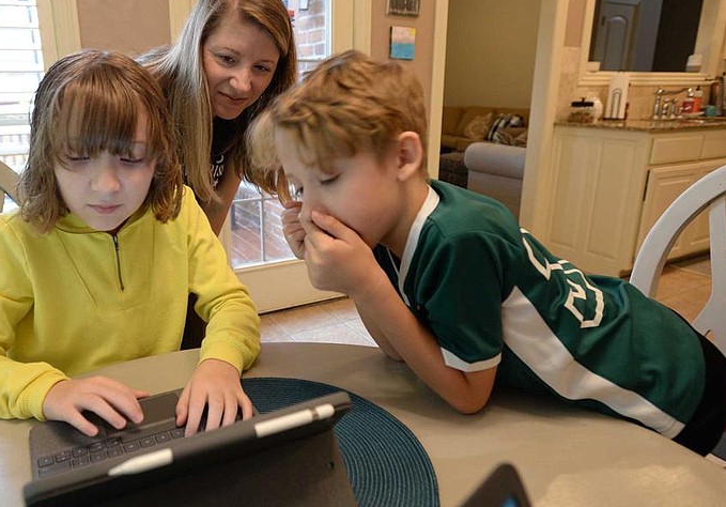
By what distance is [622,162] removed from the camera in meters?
3.29

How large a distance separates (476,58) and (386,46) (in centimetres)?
421

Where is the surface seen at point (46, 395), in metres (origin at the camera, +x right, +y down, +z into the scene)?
(-0.39, 0.18, 0.70)

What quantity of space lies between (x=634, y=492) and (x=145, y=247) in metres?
0.81

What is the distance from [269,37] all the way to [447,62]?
19.4ft

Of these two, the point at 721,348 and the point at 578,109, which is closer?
the point at 721,348

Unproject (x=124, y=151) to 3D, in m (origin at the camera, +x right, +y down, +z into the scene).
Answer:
(-0.35, -0.15, 0.84)

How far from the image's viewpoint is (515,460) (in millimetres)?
664

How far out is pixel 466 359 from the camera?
2.46ft

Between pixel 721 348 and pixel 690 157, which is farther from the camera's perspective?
pixel 690 157

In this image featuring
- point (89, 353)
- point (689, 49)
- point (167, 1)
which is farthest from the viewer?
point (689, 49)

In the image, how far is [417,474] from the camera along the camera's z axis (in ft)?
2.08

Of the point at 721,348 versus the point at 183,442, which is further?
the point at 721,348

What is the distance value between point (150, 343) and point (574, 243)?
3.12m

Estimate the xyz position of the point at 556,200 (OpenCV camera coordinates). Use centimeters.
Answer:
(121, -33, 368)

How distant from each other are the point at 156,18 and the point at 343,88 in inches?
67.9

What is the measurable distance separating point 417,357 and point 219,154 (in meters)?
0.88

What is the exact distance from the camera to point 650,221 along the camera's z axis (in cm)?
332

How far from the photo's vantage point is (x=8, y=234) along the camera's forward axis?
0.86 meters

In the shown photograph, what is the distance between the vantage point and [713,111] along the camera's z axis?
4.11m

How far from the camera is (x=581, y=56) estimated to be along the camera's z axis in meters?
3.57

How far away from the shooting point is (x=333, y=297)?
9.97 ft

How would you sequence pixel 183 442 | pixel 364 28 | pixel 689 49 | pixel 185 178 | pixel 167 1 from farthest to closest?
pixel 689 49 > pixel 364 28 > pixel 167 1 > pixel 185 178 > pixel 183 442
